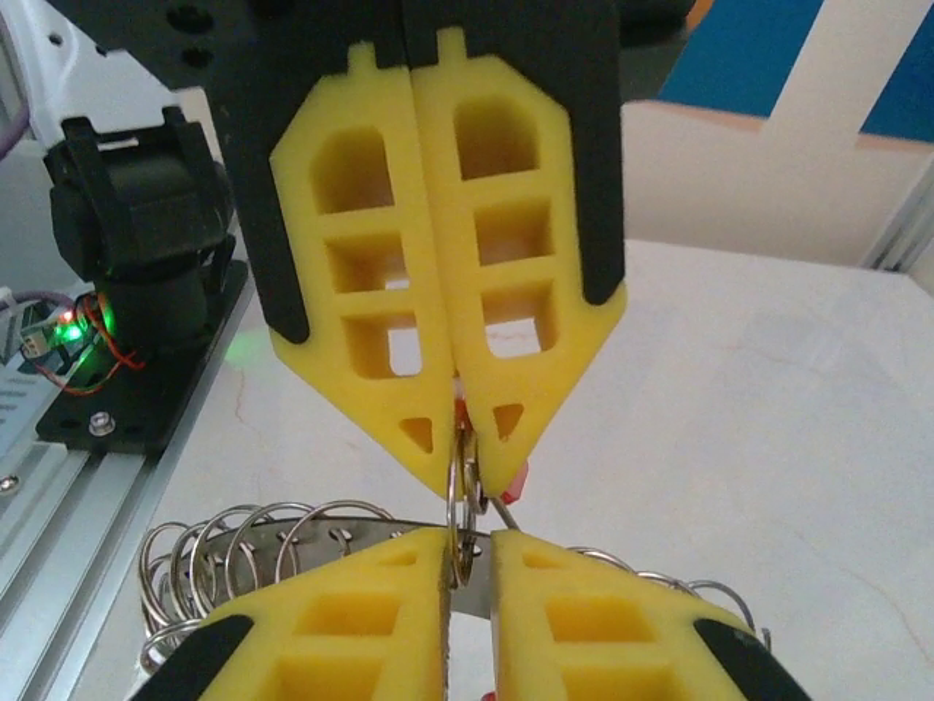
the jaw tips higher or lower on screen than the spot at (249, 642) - higher
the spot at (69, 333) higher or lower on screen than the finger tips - higher
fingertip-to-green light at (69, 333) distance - 0.367 meters
